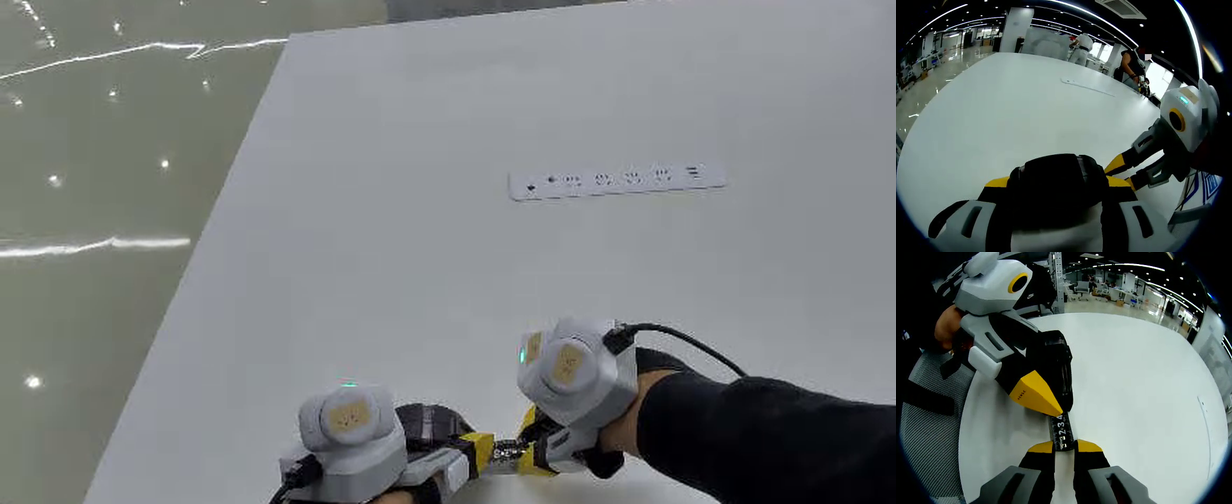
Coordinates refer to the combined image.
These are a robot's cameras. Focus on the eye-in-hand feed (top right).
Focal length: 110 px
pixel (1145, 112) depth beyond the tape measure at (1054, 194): 549 mm
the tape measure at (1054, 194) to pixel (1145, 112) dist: 826 mm
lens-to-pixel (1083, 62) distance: 2501 mm
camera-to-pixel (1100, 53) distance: 5155 mm
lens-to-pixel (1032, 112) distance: 238 mm
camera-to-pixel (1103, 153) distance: 212 mm
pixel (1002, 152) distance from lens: 151 mm
